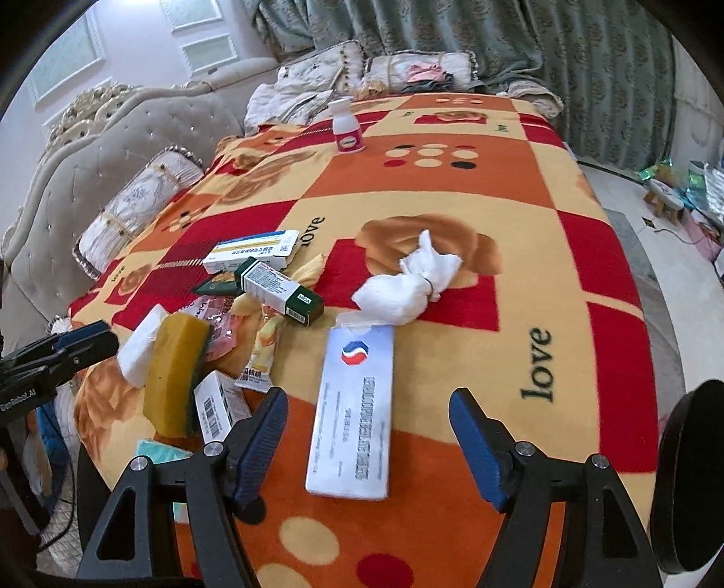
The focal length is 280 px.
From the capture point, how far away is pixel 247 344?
0.757ft

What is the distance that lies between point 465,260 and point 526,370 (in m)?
0.11

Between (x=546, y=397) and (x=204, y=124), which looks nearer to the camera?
(x=546, y=397)

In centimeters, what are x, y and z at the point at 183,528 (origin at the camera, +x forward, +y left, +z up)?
(13.8, 14.3, -16.3)

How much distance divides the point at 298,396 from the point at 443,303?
129 millimetres

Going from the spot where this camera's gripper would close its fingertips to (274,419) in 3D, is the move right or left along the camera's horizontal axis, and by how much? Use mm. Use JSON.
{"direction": "left", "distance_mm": 36}

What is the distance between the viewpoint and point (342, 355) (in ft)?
0.59

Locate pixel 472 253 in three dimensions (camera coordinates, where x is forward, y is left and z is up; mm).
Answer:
(232, -96, 61)

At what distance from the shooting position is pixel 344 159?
1.384ft

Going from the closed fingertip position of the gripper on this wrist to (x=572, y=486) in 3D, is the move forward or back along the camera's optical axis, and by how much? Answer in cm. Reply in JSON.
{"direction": "back", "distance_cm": 7.5}

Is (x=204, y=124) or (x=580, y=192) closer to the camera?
(x=580, y=192)

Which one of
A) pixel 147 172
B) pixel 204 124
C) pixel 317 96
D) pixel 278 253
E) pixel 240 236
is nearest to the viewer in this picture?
pixel 278 253

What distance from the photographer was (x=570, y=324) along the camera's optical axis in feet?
0.56

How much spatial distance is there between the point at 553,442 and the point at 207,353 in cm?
25.8

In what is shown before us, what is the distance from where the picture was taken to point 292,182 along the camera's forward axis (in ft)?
1.35

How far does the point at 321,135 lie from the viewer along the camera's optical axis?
57.1 centimetres

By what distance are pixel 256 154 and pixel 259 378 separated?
864mm

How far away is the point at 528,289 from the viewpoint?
0.20 metres

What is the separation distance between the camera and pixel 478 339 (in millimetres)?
185

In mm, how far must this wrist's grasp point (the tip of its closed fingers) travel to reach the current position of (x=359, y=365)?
44

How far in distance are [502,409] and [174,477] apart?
17.2 cm

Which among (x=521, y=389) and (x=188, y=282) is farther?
(x=188, y=282)

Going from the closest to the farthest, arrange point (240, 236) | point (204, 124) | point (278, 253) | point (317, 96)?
point (278, 253)
point (240, 236)
point (204, 124)
point (317, 96)

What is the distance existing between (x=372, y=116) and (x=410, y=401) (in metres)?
0.73

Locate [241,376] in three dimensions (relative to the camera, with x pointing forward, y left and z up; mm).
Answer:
(192, 92, -41)

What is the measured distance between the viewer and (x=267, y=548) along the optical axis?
12.8 cm

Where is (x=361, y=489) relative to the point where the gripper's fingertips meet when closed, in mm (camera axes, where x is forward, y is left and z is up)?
(-1, 3, -51)
